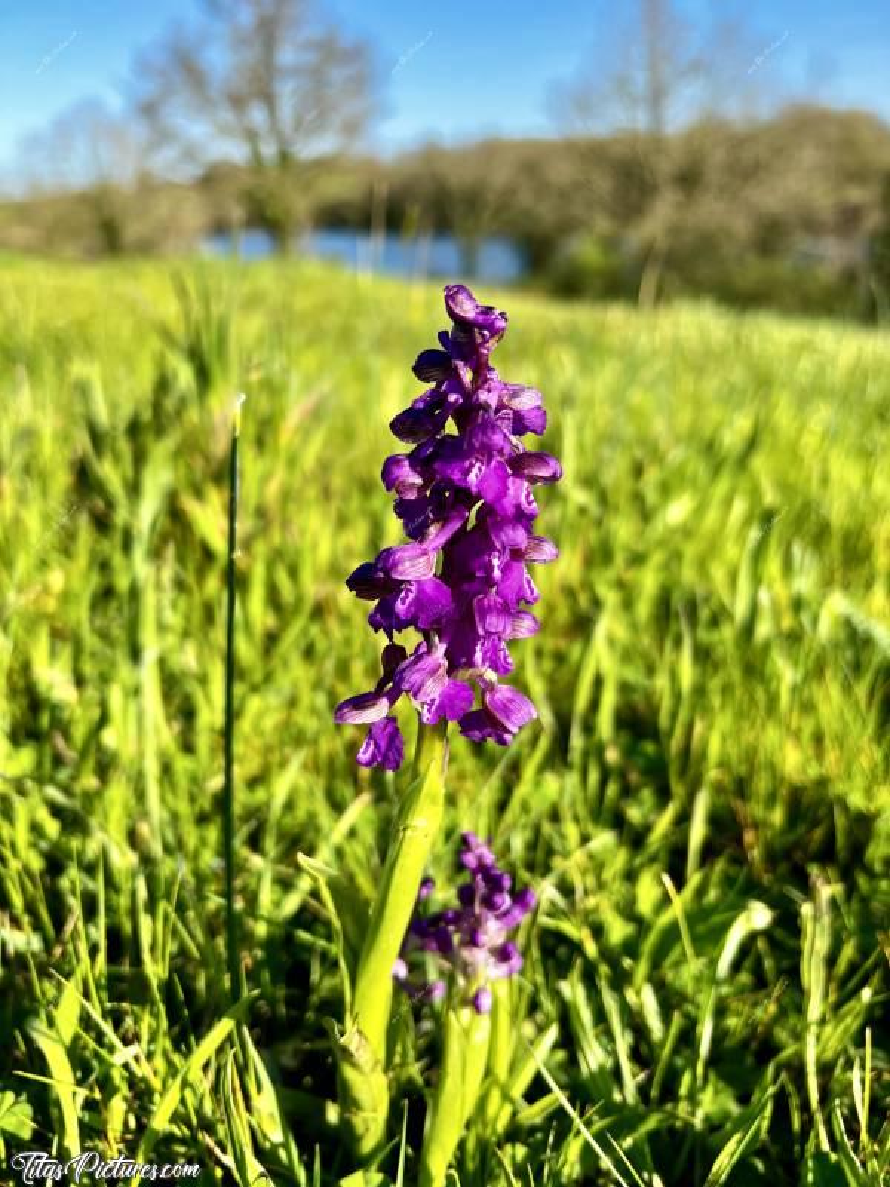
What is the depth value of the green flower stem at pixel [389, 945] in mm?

approximately 201 millimetres

